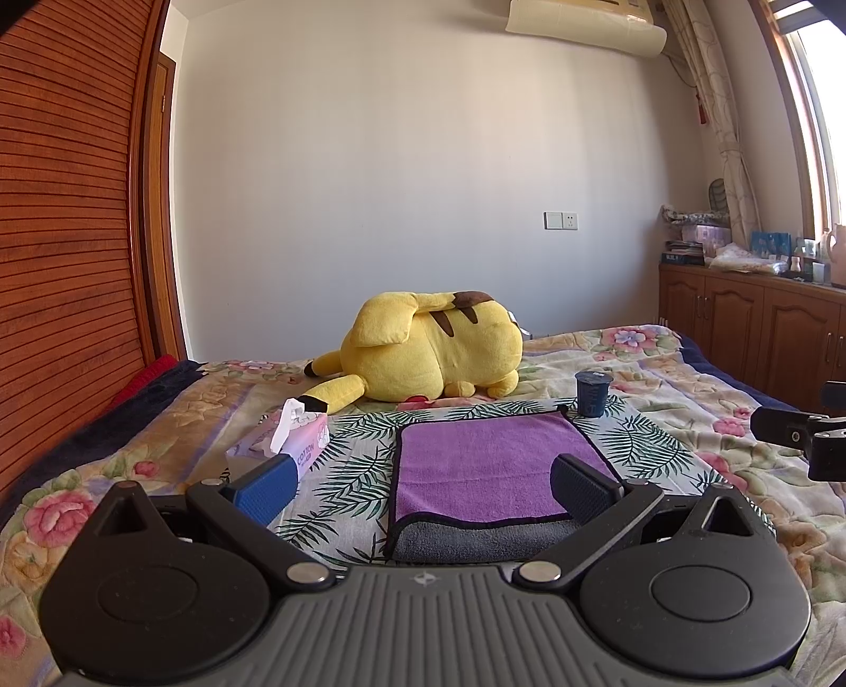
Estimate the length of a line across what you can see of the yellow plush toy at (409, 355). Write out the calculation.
Actual size ≈ 20.8 cm
Endpoints: (404, 292), (413, 395)
Size in the image = sqrt((413 - 404)^2 + (395 - 292)^2) = 103 px
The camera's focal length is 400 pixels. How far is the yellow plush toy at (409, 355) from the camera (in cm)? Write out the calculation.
Depth = focal length * actual size / size in the image = 400 * 20.8 / 103 = 80.8 cm
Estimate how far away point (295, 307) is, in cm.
173.6
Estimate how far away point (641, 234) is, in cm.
169.6
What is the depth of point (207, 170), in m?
1.513
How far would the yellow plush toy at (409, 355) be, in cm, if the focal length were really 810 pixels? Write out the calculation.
Depth = focal length * actual size / size in the image = 810 * 20.8 / 103 = 163.6 cm
